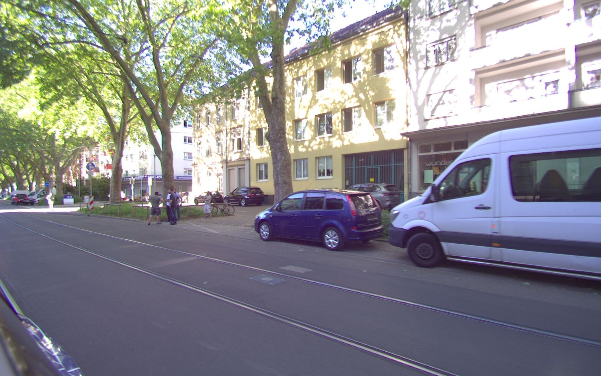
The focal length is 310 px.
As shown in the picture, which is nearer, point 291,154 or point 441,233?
point 441,233

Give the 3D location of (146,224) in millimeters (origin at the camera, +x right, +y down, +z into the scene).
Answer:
(-7543, 1857, 15717)

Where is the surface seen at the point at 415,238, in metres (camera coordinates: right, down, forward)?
(2.63, 1.10, 6.85)

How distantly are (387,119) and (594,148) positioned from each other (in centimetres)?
1753

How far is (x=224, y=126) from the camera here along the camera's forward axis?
35051 mm

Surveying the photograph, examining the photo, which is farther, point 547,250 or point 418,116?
point 418,116

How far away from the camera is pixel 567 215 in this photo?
4.71 m

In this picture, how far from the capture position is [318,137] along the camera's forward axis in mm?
25376

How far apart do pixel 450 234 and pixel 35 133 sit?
5042 centimetres

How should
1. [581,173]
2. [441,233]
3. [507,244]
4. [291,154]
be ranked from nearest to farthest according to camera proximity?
[581,173]
[507,244]
[441,233]
[291,154]

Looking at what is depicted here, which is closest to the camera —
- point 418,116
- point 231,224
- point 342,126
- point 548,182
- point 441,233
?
point 548,182

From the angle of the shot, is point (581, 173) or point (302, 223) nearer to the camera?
point (581, 173)

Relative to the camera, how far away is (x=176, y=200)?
15692 millimetres

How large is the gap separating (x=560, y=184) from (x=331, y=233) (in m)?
4.70

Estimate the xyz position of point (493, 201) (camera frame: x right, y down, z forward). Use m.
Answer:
(3.43, 0.25, 5.42)

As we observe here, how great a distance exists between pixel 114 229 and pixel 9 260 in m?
6.53

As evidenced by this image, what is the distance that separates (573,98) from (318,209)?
14283mm

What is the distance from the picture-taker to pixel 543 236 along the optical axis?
4929 millimetres

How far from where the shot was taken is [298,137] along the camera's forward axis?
89.8 feet

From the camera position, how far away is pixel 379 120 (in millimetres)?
22128

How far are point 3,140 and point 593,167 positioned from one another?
59601mm

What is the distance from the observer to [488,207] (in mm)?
5487

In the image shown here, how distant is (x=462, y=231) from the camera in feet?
18.9
